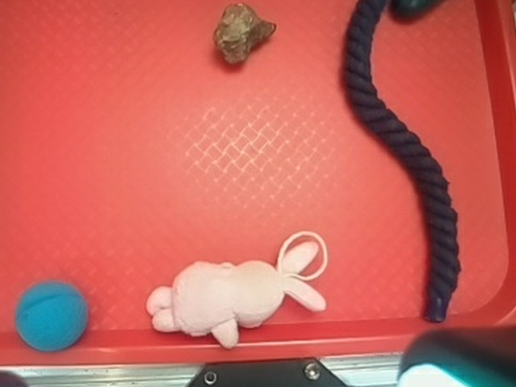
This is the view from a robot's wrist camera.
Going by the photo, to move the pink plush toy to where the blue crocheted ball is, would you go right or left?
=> left
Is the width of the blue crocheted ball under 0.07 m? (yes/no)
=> Yes
